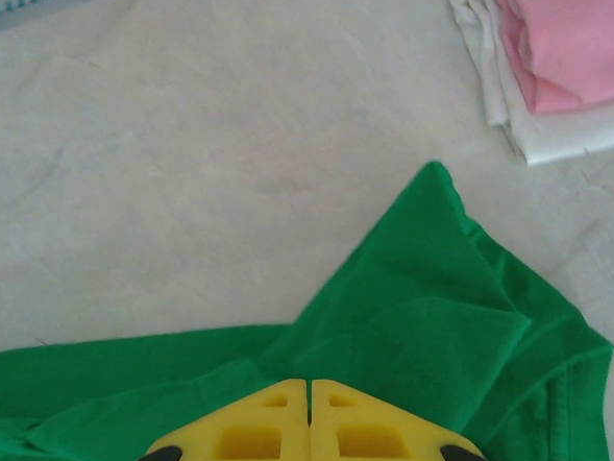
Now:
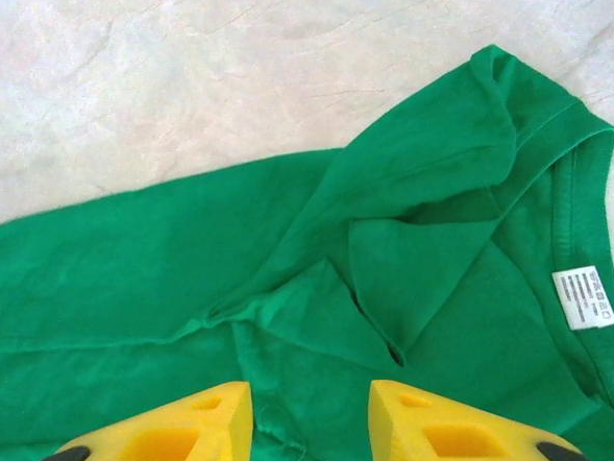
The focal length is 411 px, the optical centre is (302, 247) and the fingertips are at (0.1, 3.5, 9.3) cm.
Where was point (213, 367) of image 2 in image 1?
out of view
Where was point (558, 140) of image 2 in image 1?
[554, 352]
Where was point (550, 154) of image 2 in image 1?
[546, 366]
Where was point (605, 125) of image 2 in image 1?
[603, 342]
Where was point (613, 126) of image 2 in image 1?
[611, 343]
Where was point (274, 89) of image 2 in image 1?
[245, 249]
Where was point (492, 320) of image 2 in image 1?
out of view
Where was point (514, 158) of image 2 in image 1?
[506, 360]
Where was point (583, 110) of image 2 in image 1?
[581, 323]
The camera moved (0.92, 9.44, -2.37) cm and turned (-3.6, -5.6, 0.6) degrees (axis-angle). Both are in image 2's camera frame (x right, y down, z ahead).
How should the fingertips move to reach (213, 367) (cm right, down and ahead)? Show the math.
Match in image 1: out of view, so can't triangulate
Estimated depth: about 26.6 cm
Right of the camera = (x - centre x) * depth / focal length = (213 - 302) * 26.6 / 411 = -5.8 cm
Down from the camera = (y - centre y) * depth / focal length = (367 - 247) * 26.6 / 411 = 7.8 cm
From the fingertips = (right, down, depth) - fingertips = (-5.8, 7.8, 26.6) - (0.1, 3.5, 9.3) = (-5.9, 4.3, 17.3) cm
Between the fingers? no
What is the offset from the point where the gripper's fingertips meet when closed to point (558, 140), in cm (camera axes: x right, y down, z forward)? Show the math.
Match in image 1: (554, 352)
Lens distortion: small
Corrected for the turn = (554, 352) rotated by (3.6, 5.6, -0.6) degrees = (610, 328)
Shift in y = 328 - 140 = 188 px
Pixels from centre = 328 - 247 = 81 px
Depth = (focal length * move down - pixels from centre * move ahead) / shift = (411 * 9.44 - 81 * (-2.37)) / 188 = (3879.84 - (-191.97)) / 188 = 4071.81 / 188 = 21.7 cm
Right of the camera: about 13.7 cm
Down from the camera: about -5.7 cm
From the fingertips = (right, down, depth) - fingertips = (13.7, -5.7, 21.7) - (0.1, 3.5, 9.3) = (13.6, -9.2, 12.4) cm
Between the fingers? no
